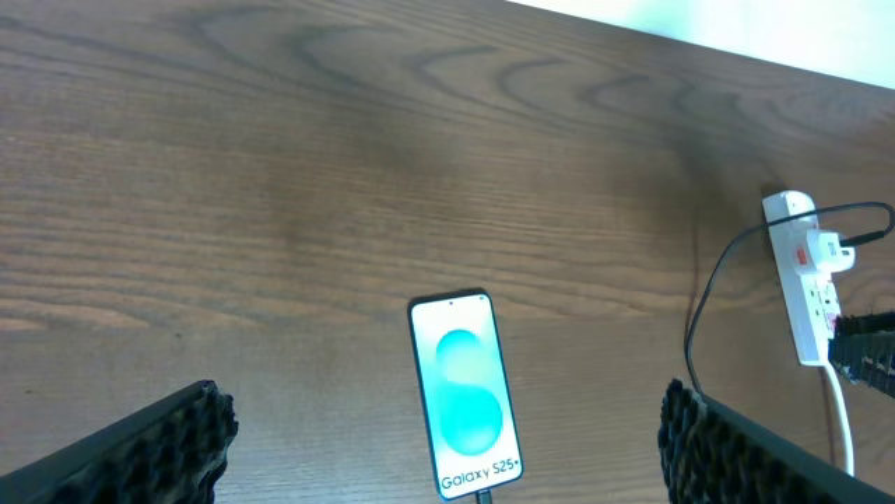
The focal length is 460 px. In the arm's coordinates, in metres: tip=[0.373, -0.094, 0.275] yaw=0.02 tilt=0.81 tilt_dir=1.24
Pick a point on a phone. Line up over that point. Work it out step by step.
Phone: pixel (464, 389)
Where the gripper would land: (327, 393)
Error right in the picture: about 0.110 m
Error up in the picture: about 0.004 m
Picture right, in the arm's axes = (cos(yaw), sin(yaw)) = (cos(0.02), sin(0.02)) = (1.000, 0.020)
Picture up, in the arm's axes = (-sin(yaw), cos(yaw)) = (-0.020, 1.000)
Move = error right * picture right + error up * picture up = 0.110 * (1.000, 0.020) + 0.004 * (-0.020, 1.000) = (0.110, 0.006) m
New position = tip + move = (0.373, -0.094) + (0.110, 0.006) = (0.483, -0.088) m
Distance to move = sqrt(0.110^2 + 0.006^2) = 0.110 m
Lined up before moving (within 0.02 m)? 0.110 >= 0.02, so no
